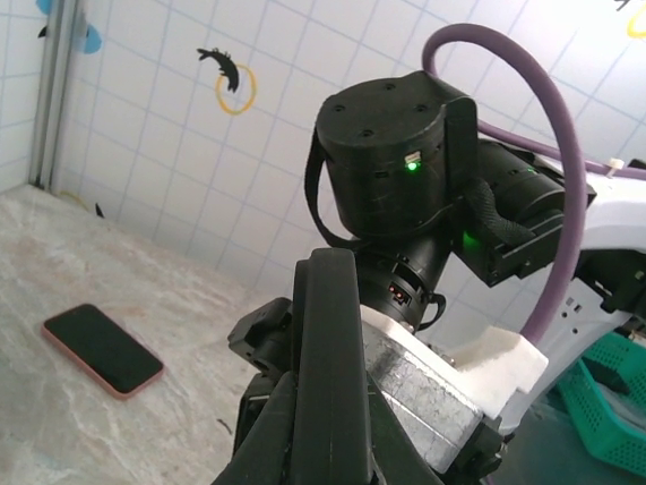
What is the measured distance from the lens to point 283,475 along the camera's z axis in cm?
6.2

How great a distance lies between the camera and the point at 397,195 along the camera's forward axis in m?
0.204

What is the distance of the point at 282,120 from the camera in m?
0.739

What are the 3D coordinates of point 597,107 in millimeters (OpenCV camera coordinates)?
(420, -206, 673)

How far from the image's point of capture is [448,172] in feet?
0.732

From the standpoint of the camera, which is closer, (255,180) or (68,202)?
(255,180)

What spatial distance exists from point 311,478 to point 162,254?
2.474 ft

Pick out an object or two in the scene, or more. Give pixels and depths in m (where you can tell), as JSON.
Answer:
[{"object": "phone case", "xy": [104, 350], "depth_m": 0.540}, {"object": "metal block", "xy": [412, 393], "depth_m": 0.143}, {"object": "cable", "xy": [573, 195]}]

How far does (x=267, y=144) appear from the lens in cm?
75.9

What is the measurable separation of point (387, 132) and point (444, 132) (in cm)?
3.1

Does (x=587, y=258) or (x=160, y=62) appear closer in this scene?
(x=587, y=258)

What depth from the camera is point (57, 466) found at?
1.386ft

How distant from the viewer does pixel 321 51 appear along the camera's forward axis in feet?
2.254

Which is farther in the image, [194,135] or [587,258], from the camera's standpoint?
[194,135]

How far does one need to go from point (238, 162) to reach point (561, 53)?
0.535m

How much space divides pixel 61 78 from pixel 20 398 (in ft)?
1.726

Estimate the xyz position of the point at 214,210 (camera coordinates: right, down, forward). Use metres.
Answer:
(-0.201, -0.060, 0.821)

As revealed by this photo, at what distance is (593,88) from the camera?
66.3 centimetres
